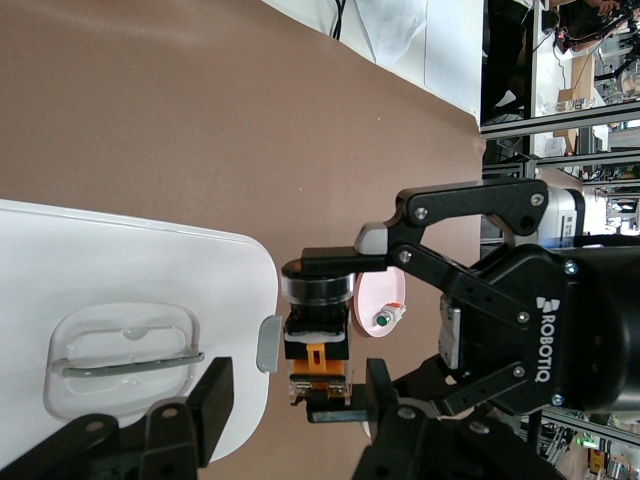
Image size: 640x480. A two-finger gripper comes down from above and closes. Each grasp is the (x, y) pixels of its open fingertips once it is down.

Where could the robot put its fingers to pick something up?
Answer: [[134, 382], [136, 347]]

